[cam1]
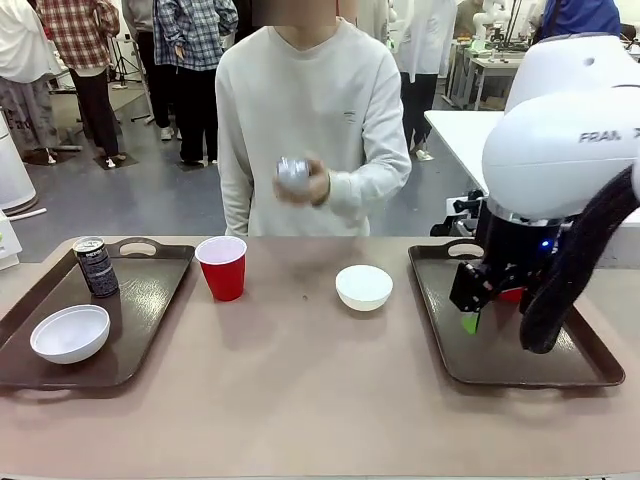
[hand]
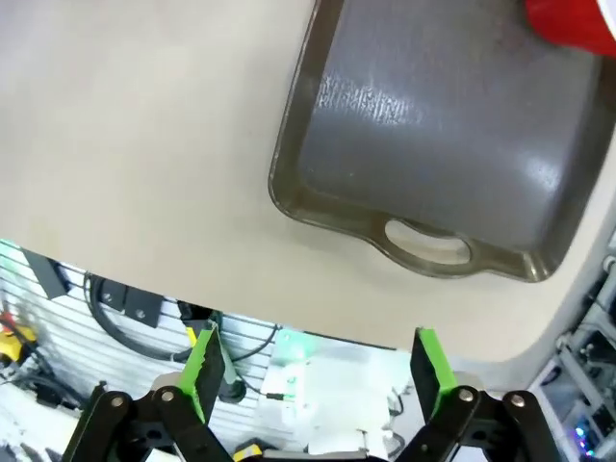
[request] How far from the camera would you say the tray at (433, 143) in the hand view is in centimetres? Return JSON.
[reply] {"result_cm": 26.1}
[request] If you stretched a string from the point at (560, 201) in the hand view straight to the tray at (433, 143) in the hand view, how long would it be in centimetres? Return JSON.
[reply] {"result_cm": 14.9}
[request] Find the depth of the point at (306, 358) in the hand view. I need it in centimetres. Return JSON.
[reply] {"result_cm": 52.8}
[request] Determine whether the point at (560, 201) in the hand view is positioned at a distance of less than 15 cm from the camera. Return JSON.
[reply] {"result": false}
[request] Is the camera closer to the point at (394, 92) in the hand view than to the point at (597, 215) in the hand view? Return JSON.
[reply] {"result": true}
